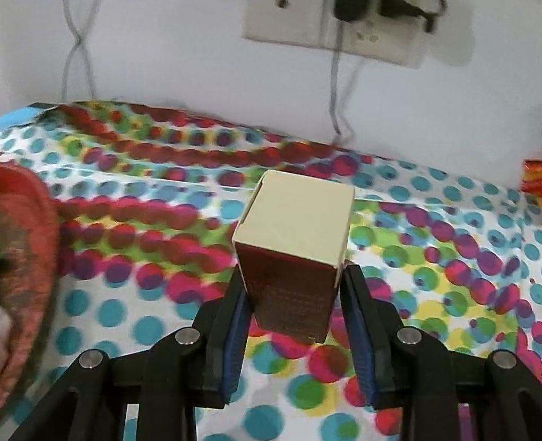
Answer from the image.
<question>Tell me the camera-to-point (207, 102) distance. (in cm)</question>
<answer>37</answer>
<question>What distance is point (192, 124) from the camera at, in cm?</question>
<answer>37</answer>
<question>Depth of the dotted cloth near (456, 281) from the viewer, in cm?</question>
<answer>24</answer>
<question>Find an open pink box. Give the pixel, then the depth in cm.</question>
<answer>not in frame</answer>
